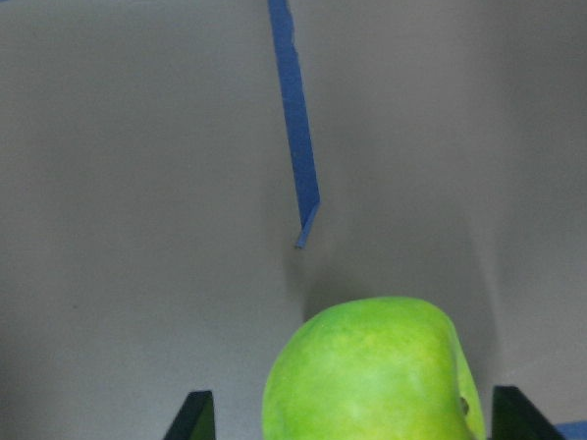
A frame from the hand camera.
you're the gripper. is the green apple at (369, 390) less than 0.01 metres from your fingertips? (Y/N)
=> N
